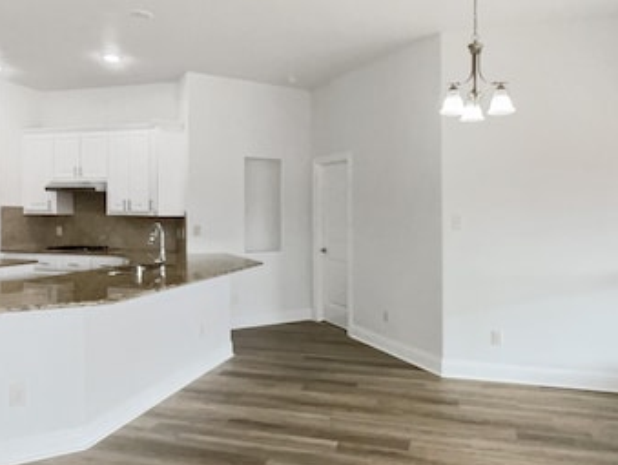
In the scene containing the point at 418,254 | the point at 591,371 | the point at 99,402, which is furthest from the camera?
the point at 418,254

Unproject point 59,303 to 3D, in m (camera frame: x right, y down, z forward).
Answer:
(-1.28, 0.37, 3.28)

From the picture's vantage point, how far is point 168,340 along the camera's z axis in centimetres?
472

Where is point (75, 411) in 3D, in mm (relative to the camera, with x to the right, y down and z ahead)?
(-1329, 1024, 3556)

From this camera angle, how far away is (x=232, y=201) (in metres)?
7.33

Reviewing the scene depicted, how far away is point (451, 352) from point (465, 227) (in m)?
1.05

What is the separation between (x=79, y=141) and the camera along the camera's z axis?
7.47 m

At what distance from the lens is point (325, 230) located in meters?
7.74

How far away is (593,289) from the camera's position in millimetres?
4807

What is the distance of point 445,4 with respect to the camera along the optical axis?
4.72 meters

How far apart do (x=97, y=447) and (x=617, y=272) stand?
3874mm

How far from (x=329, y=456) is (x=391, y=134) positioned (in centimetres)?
354

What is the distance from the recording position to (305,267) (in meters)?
7.87

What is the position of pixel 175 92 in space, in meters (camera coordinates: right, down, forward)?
(-1.50, -1.57, 7.48)

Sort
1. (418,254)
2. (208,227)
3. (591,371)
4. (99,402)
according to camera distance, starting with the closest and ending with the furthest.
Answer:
(99,402) → (591,371) → (418,254) → (208,227)

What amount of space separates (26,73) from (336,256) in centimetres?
392

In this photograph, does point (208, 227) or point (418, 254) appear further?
point (208, 227)

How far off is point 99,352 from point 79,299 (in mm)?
522

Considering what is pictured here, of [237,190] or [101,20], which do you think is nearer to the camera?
[101,20]

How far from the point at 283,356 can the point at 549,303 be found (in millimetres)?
2456

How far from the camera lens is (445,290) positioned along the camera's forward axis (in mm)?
5238

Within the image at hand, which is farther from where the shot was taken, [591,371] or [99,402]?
[591,371]

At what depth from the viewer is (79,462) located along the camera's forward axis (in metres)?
3.32
